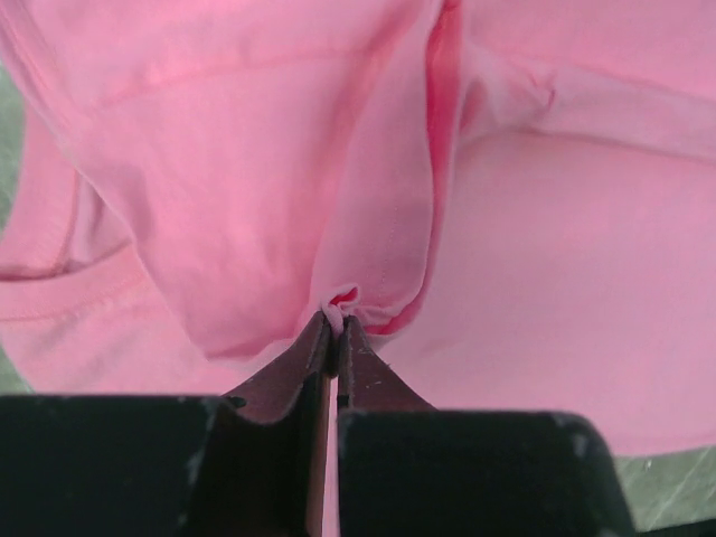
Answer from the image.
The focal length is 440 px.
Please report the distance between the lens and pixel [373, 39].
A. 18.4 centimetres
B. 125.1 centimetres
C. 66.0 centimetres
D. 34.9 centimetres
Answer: A
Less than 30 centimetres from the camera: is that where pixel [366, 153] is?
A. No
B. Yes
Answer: B
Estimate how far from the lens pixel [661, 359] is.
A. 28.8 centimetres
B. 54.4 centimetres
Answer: A
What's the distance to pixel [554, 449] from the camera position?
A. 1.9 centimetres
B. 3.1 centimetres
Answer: B
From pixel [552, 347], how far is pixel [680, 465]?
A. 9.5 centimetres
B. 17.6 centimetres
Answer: B
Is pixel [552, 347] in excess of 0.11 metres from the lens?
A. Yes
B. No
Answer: A
